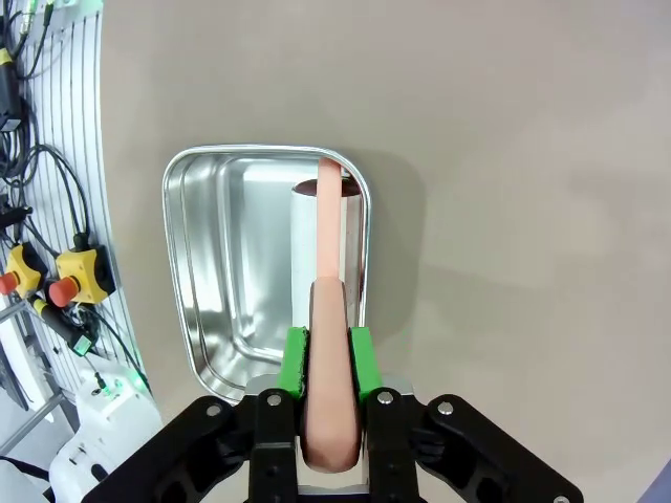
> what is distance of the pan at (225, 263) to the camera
28.2cm.
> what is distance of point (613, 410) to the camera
25.1cm.
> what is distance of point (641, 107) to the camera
17.4cm.
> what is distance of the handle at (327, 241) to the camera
17.6cm.
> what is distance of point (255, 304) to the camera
29.6cm.
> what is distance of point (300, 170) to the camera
24.7cm.
